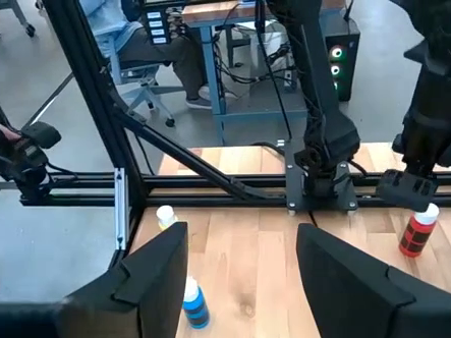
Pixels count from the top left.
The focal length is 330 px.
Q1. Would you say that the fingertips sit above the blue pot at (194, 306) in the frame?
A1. Yes.

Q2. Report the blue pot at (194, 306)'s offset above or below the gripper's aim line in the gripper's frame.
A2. You'd move 0.261 m down.

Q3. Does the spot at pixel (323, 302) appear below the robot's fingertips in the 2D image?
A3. Yes.

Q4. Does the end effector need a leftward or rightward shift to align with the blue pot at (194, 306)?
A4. Left, that's it.

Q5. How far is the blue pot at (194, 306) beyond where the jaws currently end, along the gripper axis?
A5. Still 0.263 m.

